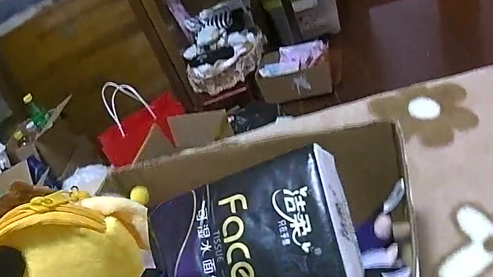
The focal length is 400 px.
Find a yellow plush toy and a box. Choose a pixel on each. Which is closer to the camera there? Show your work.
Yellow plush toy: at (80, 243), depth ≈ 16.5 cm
Box: at (312, 81), depth ≈ 124.4 cm
Compare the depths: 16.5 < 124.4
Closer to the camera: yellow plush toy
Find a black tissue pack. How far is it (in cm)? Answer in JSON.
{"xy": [261, 246], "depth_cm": 10.4}
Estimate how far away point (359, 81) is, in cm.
132.4
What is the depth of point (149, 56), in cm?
140.2
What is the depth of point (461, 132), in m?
0.36
